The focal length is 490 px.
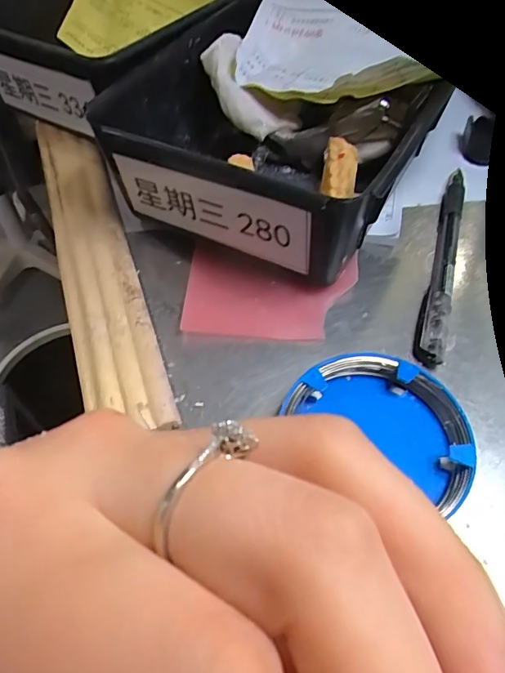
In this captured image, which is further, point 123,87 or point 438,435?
point 123,87

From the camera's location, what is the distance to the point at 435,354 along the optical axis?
0.755 ft

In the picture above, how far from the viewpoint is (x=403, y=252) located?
285mm

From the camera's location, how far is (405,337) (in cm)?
24.8

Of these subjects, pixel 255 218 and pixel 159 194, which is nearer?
pixel 255 218

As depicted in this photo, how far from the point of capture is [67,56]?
275 mm

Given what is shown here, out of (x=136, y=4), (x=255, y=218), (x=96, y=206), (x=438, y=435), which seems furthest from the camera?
(x=136, y=4)

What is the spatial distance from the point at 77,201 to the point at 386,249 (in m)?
0.19

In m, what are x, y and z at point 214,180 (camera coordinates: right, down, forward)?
(-0.018, -0.074, 0.232)

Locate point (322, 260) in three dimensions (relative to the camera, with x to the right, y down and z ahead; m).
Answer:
(0.035, -0.037, 0.242)

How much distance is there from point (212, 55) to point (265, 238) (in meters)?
0.13

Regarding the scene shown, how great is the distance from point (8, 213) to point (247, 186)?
121.0 centimetres

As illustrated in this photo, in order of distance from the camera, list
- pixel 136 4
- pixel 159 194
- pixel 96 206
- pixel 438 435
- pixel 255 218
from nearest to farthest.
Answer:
pixel 438 435, pixel 255 218, pixel 159 194, pixel 96 206, pixel 136 4

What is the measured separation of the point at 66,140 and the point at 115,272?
136mm

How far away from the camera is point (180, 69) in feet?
0.99

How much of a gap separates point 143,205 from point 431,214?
177 mm

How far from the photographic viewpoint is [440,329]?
24.0 cm

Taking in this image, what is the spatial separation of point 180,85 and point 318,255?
0.506ft

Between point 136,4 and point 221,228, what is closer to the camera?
point 221,228

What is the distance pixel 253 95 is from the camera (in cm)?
29.4

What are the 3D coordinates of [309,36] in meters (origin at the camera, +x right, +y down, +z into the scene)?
(0.035, -0.186, 0.304)

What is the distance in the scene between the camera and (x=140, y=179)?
0.858 feet

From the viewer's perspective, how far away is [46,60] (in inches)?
11.54
